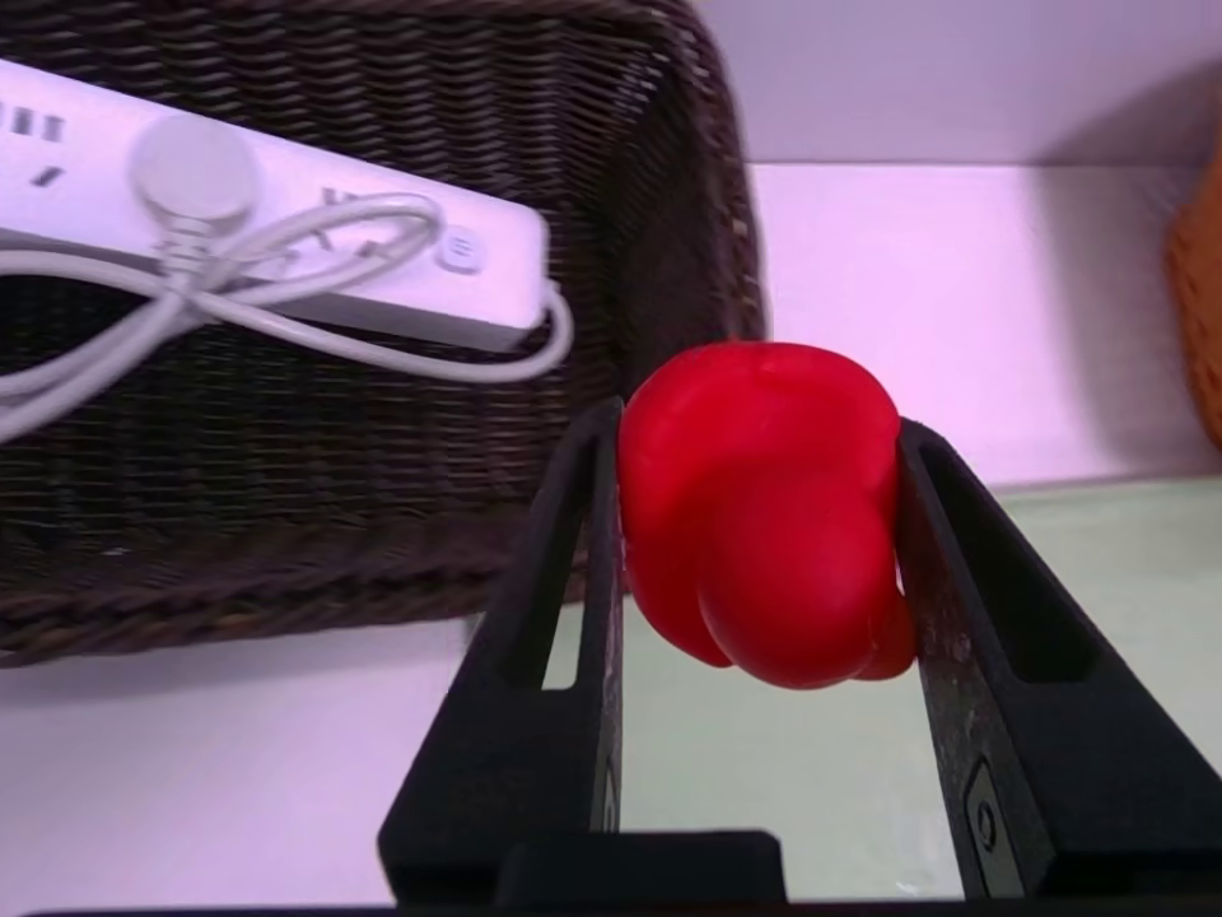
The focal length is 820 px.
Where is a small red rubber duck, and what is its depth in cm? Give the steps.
Pixel: (763, 422)
Edges: (753, 342), (774, 684)
Apparent size = √((774 − 753)² + (684 − 342)²) = 343 px
True size ≈ 4.5 cm
Distance from the camera = focal length × true size ÷ apparent size = 820 × 4.5 ÷ 343 = 10.8 cm
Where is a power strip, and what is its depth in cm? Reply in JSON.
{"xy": [5, 138], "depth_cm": 22.1}
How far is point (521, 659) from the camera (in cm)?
8.0
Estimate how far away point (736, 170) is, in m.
0.254
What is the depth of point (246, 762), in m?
0.289
